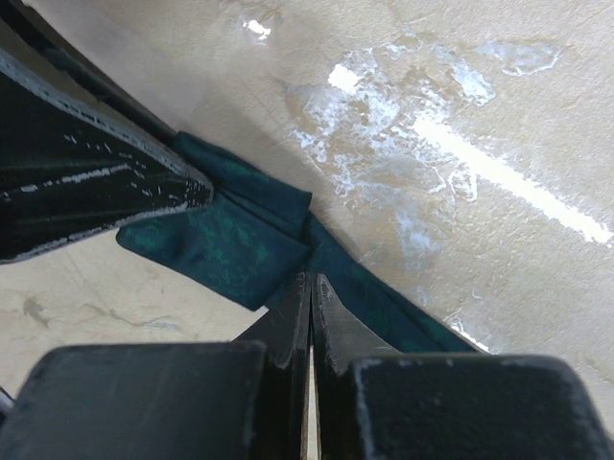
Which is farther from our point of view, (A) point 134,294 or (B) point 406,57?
(A) point 134,294

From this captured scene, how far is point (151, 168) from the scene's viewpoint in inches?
5.16

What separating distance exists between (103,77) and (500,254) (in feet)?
0.566

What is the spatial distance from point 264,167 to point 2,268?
193 mm

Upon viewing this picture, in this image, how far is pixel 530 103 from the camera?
0.513ft

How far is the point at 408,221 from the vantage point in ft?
0.579

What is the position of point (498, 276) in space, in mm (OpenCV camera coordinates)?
(84, 18, 171)

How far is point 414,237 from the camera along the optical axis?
177mm

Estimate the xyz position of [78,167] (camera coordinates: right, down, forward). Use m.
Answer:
(-0.075, -0.022, 0.118)

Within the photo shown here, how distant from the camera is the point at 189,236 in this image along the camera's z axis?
16.8cm

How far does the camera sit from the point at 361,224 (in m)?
0.182

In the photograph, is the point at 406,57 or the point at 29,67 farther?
the point at 406,57

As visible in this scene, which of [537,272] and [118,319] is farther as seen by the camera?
[118,319]

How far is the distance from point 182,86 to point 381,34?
0.331ft

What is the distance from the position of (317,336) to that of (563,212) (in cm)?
13.4

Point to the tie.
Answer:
(220,244)

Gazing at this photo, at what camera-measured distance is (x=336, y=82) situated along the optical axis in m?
0.173

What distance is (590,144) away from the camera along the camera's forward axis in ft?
0.505
